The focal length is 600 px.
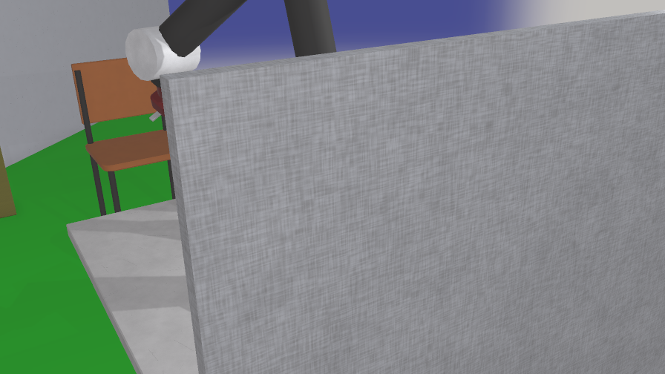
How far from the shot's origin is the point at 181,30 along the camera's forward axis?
1.00m

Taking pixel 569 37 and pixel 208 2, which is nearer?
pixel 569 37

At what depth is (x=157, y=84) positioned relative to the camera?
1.10 meters

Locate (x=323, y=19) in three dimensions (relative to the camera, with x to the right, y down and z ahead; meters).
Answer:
(-0.015, -0.262, 0.939)

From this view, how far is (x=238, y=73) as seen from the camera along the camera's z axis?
1.391ft

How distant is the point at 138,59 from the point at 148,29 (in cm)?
5.6

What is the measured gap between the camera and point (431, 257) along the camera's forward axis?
0.59 meters

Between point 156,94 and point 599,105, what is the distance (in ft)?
2.69

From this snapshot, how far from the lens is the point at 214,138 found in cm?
43.0

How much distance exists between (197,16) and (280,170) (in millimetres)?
609

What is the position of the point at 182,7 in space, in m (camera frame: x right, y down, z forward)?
(-0.249, -0.299, 0.995)

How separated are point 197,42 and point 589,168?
664mm

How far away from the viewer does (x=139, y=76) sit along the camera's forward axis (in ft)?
3.43

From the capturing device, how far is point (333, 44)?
37.86 inches

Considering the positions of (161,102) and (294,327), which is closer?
(294,327)

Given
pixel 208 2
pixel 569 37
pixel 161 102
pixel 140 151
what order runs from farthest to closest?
pixel 140 151 > pixel 161 102 > pixel 208 2 > pixel 569 37

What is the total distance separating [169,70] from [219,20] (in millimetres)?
127

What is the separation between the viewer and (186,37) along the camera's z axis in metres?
1.01

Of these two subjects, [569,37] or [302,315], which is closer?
[302,315]

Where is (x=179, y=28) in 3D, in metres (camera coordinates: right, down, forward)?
(-0.256, -0.265, 1.000)

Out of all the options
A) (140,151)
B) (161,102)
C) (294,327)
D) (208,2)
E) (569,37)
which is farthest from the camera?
(140,151)

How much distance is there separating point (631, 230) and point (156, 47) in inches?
30.48

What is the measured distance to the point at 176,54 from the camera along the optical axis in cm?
103.0
